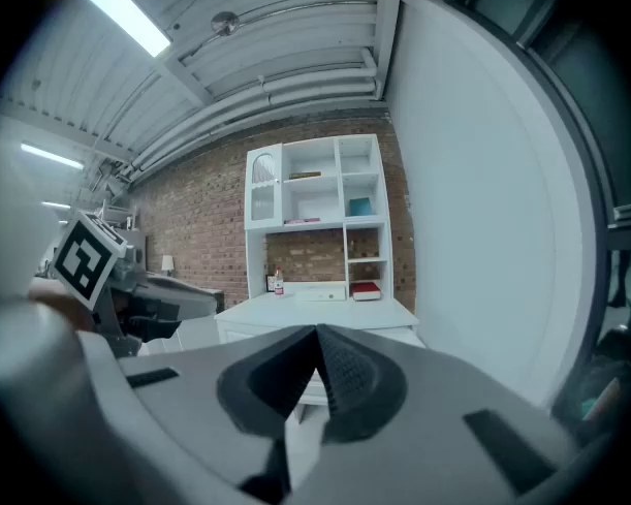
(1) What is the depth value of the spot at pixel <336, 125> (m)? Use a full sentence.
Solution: Looking through the camera, the spot at pixel <336, 125> is about 1.31 metres away.
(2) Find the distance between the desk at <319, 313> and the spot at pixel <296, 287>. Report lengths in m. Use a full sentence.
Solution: The segment joining the desk at <319, 313> and the spot at pixel <296, 287> has a length of 0.48 metres.
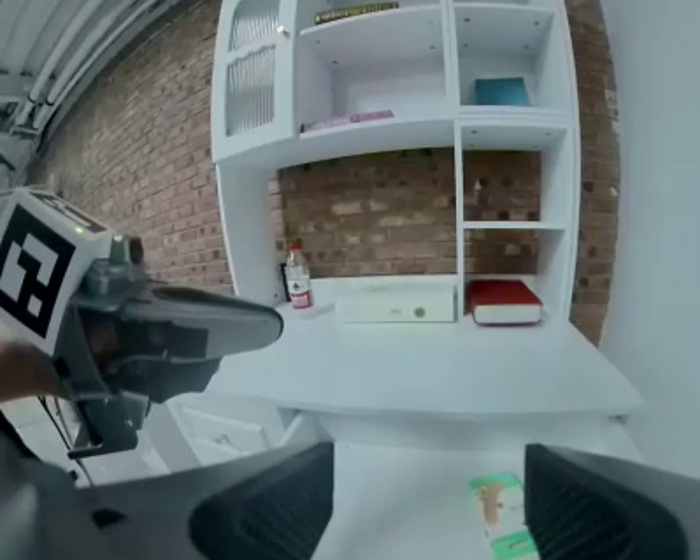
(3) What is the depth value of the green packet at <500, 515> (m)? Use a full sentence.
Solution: Looking through the camera, the green packet at <500, 515> is about 0.23 metres away.
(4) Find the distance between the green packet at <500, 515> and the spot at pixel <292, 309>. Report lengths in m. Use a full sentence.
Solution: The segment joining the green packet at <500, 515> and the spot at pixel <292, 309> has a length of 0.86 metres.
